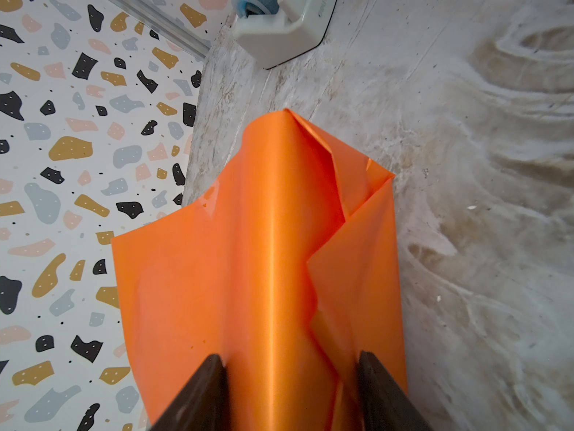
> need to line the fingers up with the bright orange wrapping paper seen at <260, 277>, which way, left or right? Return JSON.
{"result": "left"}
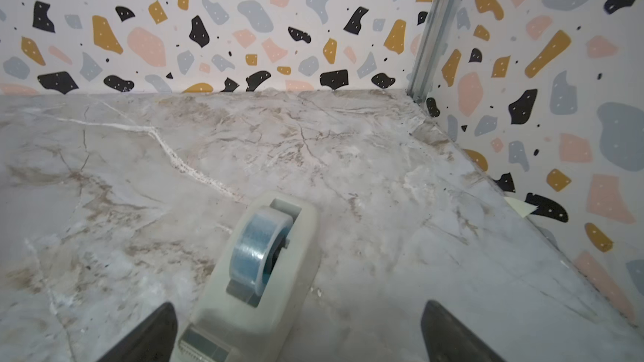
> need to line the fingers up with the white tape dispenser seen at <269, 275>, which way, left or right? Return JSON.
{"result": "left"}
